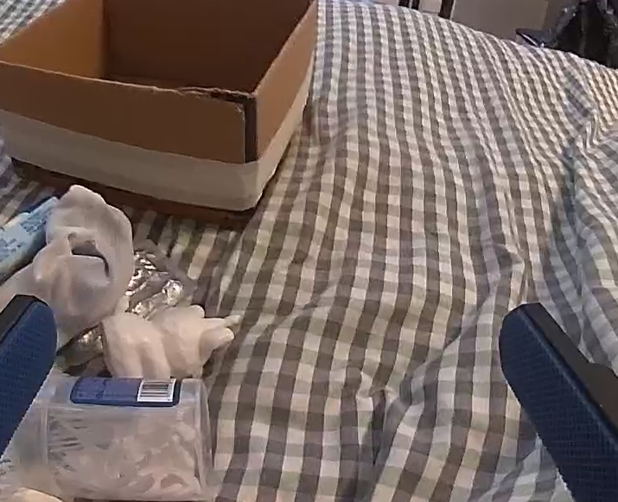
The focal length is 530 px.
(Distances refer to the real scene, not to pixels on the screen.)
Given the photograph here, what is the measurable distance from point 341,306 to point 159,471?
14.6 centimetres

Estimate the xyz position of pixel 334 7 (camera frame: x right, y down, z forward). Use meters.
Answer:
(0.035, -0.307, 0.627)

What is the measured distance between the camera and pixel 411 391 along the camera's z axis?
27.9 centimetres

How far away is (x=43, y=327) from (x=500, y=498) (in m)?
0.18

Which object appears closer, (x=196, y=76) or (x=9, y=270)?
(x=9, y=270)

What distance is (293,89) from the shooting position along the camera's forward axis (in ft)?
1.23

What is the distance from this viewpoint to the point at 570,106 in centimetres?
58.1

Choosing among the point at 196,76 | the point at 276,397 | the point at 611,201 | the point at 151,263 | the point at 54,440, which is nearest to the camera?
the point at 54,440

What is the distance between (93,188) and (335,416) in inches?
9.45

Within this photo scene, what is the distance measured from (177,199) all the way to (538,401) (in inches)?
12.09

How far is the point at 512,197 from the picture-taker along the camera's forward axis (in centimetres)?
41.7

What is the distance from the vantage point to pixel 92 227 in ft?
0.88

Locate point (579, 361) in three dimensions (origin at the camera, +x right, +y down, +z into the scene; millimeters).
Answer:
(48, 22, 86)

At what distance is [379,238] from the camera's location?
0.37 meters

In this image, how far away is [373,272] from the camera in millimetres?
339

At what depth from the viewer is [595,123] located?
51.8 cm

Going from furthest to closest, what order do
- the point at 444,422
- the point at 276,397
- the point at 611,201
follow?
1. the point at 611,201
2. the point at 276,397
3. the point at 444,422

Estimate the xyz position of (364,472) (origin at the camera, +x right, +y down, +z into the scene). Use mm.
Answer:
(28, 111, 248)

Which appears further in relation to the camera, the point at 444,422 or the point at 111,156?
the point at 111,156

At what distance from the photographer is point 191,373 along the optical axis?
27.4 centimetres

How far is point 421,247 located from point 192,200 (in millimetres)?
160

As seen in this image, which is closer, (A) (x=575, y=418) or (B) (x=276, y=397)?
(A) (x=575, y=418)

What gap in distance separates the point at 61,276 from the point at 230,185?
13.4 cm
